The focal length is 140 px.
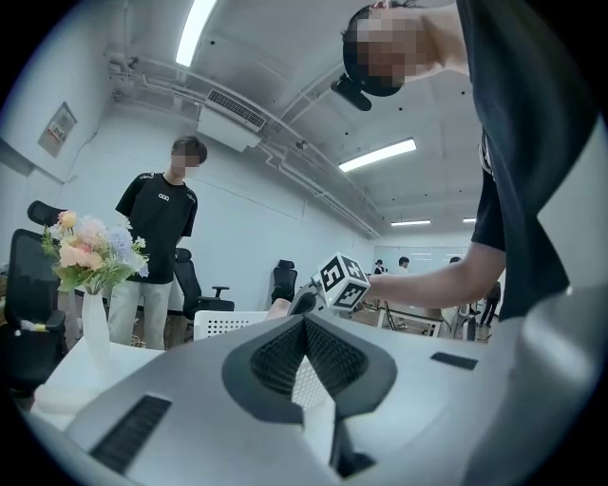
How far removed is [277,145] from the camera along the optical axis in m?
2.163

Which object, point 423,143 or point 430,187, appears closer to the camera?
point 423,143

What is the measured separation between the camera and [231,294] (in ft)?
7.536

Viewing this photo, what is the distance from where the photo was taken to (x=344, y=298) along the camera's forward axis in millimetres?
230

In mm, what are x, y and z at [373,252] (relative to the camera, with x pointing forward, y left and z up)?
(5586, -2902, -374)

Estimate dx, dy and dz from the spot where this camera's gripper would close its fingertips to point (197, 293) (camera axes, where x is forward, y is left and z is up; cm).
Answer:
(139.9, 134.7, -57.5)

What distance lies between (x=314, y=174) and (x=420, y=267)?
4.700 metres

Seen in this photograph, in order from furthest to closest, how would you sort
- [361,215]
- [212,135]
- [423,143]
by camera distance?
[361,215] → [423,143] → [212,135]

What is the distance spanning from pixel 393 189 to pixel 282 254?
12.363ft

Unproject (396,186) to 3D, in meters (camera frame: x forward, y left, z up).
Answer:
(3.617, -2.724, 1.691)

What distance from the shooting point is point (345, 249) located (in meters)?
4.565

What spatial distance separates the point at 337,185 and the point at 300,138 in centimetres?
222.6

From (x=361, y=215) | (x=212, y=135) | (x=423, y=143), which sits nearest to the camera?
(x=212, y=135)

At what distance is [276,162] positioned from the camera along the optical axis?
2523mm

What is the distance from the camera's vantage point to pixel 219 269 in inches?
86.05

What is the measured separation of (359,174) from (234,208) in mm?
3206

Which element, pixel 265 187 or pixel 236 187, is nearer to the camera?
pixel 236 187

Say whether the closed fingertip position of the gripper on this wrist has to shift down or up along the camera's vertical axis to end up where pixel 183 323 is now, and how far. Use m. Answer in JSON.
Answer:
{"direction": "down", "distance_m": 1.096}

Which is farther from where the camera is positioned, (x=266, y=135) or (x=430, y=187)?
(x=430, y=187)

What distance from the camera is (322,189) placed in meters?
2.910

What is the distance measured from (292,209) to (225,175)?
1533mm

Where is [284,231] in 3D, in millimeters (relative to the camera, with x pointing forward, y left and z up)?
(3037, 410, 275)

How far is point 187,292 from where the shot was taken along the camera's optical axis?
1.302 meters

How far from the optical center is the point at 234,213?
2.335 metres

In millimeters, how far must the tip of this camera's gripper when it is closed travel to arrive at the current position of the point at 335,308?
153

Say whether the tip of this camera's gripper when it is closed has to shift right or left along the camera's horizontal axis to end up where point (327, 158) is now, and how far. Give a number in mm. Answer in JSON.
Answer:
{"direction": "right", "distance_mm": 401}

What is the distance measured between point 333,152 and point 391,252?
4280mm
